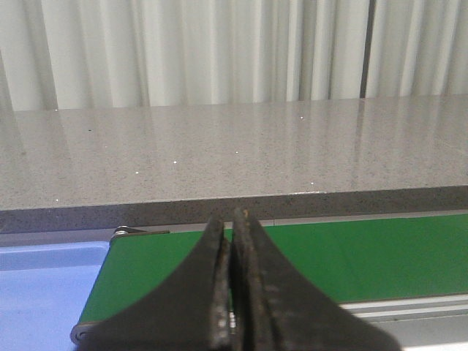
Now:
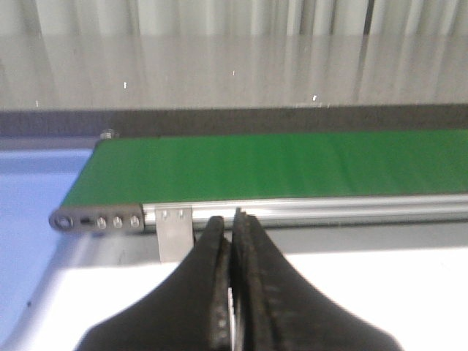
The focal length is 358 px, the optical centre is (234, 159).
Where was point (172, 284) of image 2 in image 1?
on the gripper
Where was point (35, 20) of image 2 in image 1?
[53, 97]
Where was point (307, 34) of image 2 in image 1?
[306, 100]
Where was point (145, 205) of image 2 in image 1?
hidden
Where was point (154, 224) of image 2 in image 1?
hidden
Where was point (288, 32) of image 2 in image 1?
[288, 99]
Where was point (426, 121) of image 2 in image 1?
[420, 203]
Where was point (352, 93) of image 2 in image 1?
[348, 177]
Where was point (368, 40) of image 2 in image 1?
[364, 107]
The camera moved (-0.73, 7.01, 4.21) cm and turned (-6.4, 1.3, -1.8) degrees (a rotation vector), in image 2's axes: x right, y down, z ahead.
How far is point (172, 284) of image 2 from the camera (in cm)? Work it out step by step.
Same point in image 1: it moves with the camera, so can't triangulate
Estimated depth ≈ 7.6 cm
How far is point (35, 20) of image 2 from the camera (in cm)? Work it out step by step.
Same point in image 1: (53, 97)
Lens distortion: small
With the camera's turn undone = (53, 97) rotated by (6.4, -1.3, 1.8) degrees = (40, 48)
Parallax in y = 48 - 20 = 28 px
Pixels from centre = 48 - 159 = -111 px
Depth = (focal length · move down - pixels from centre · move ahead) / parallax = (358 · 7.01 - (-111) · 4.21) / 28 = (2509.58 - (-467.31)) / 28 = 2976.89 / 28 = 106.3 cm
